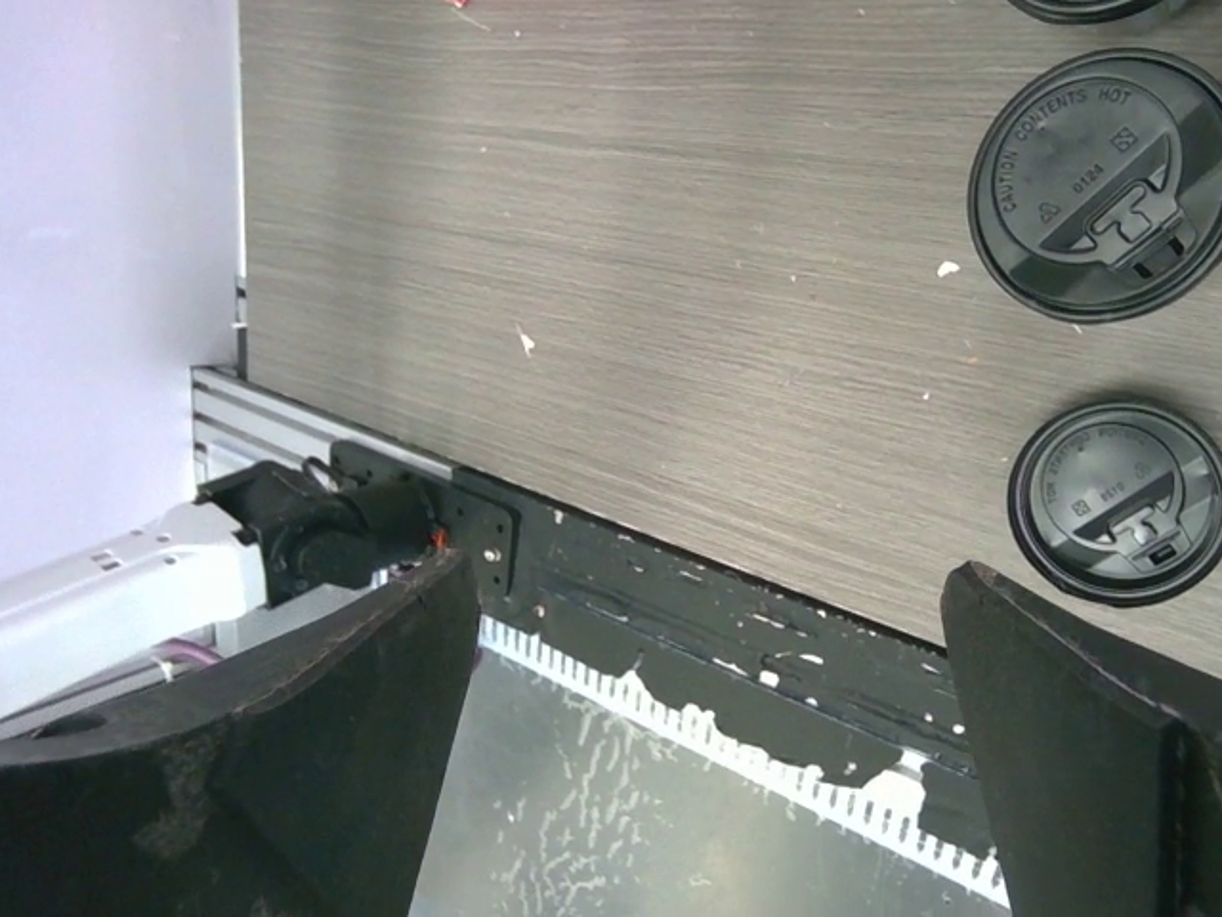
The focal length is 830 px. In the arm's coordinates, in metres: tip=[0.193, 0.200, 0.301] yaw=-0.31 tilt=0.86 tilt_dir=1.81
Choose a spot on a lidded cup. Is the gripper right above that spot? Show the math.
Lidded cup: pixel (1110, 182)
Spot straight below the gripper: (1031, 415)
Gap right in the image ≈ 0.041 m
Gap up in the image ≈ 0.090 m
Image right, in the arm's axes = (cos(yaw), sin(yaw)) = (cos(-0.31), sin(-0.31)) = (0.952, -0.305)
Image up, in the arm's axes = (-sin(yaw), cos(yaw)) = (0.305, 0.952)
Move = gap right × image right + gap up × image up = 0.041 × (0.952, -0.305) + 0.090 × (0.305, 0.952) = (0.066, 0.073) m
Target = tip + move = (0.193, 0.200) + (0.066, 0.073) = (0.259, 0.273) m
Length of the move = √(0.066² + 0.073²) = 0.098 m
Lined up (within 0.02 m)? 0.098 ≥ 0.02, so no
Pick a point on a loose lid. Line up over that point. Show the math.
Loose lid: pixel (1123, 501)
Spot straight below the gripper: (1031, 415)
Gap right in the image ≈ 0.044 m
Gap up in the image ≈ -0.035 m
Image right, in the arm's axes = (cos(yaw), sin(yaw)) = (cos(-0.31), sin(-0.31)) = (0.952, -0.305)
Image up, in the arm's axes = (-sin(yaw), cos(yaw)) = (0.305, 0.952)
Move = gap right × image right + gap up × image up = 0.044 × (0.952, -0.305) + (-0.035) × (0.305, 0.952) = (0.031, -0.047) m
Target = tip + move = (0.193, 0.200) + (0.031, -0.047) = (0.224, 0.153) m
Length of the move = √(0.031² + (-0.047)²) = 0.056 m
Lined up to begin with (within 0.02 m)? 0.056 ≥ 0.02, so no
